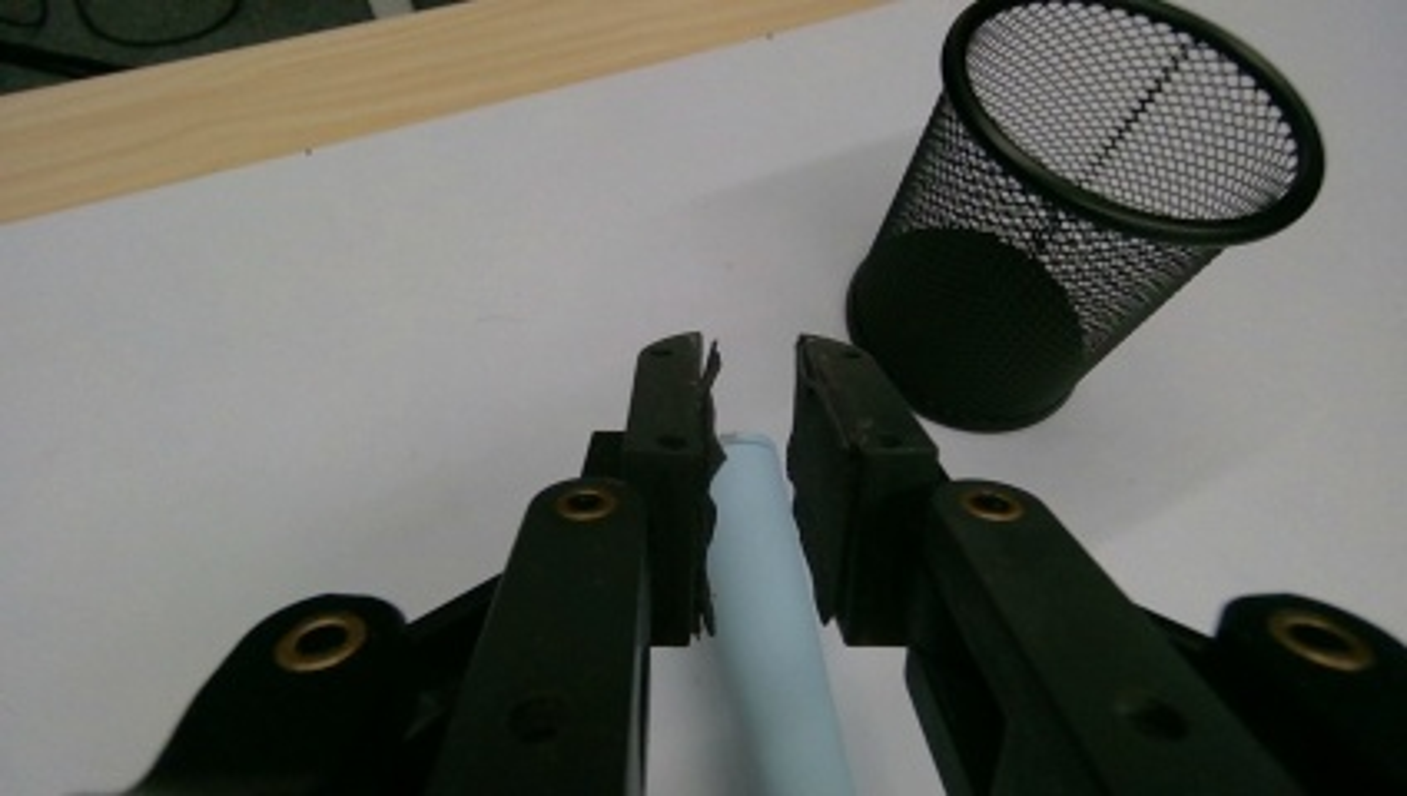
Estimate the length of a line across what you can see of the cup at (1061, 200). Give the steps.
Physical size ≈ 8.2 cm
Edges: (944, 52), (1150, 312)
Size in pixels = √((1150 - 944)² + (312 - 52)²) = 332 px
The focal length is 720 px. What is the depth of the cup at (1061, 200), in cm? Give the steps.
Depth = focal length × physical size / size in pixels = 720 × 8.2 / 332 = 17.8 cm
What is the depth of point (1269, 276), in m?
0.278
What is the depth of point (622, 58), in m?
0.339
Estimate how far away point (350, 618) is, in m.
0.063
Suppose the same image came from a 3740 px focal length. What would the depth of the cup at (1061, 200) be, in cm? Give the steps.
Depth = focal length × physical size / size in pixels = 3740 × 8.2 / 332 = 92.4 cm
